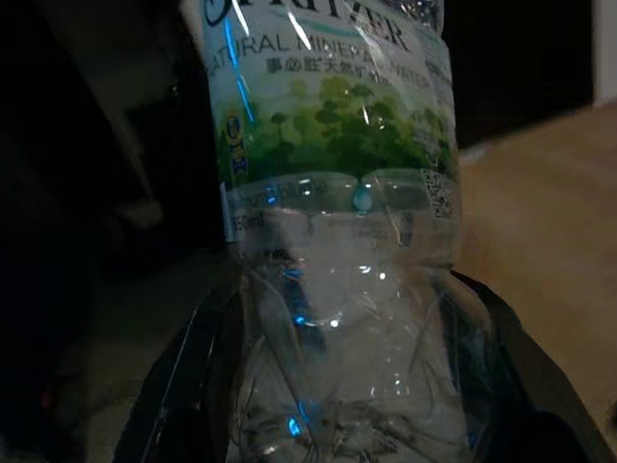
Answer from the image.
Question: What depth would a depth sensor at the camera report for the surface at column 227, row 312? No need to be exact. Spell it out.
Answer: Eighty-two millimetres.

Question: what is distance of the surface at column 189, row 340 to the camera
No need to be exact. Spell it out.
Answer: Seventy-four millimetres.

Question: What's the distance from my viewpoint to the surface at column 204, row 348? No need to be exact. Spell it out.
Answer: Seventy-three millimetres.

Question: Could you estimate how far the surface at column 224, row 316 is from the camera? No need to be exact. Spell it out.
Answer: Seventy-eight millimetres.

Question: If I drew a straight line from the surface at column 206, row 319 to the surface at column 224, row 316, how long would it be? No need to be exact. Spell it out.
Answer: Four millimetres.

